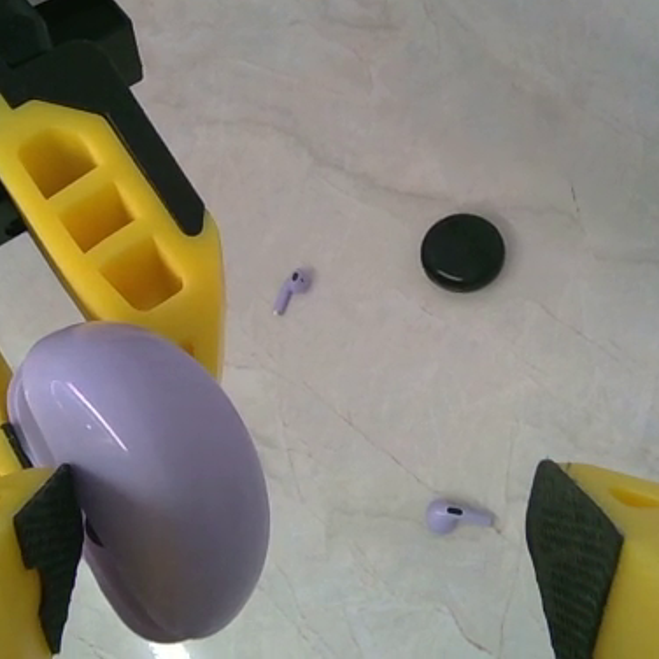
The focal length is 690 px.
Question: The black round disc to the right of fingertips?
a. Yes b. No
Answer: a

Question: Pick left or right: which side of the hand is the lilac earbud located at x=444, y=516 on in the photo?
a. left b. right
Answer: b

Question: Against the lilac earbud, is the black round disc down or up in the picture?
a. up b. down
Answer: a

